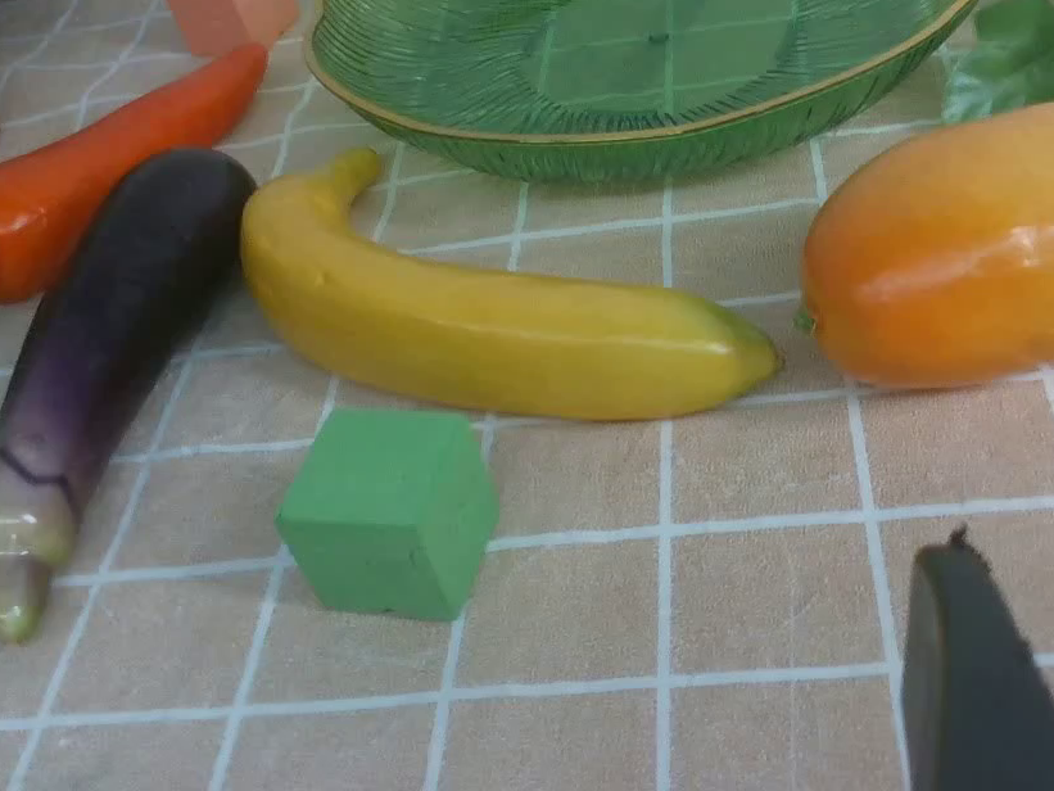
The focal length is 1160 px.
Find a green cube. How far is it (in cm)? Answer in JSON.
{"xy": [388, 516], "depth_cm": 25.0}
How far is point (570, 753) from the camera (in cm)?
24.2
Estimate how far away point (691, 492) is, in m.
0.285
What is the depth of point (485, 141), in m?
0.354
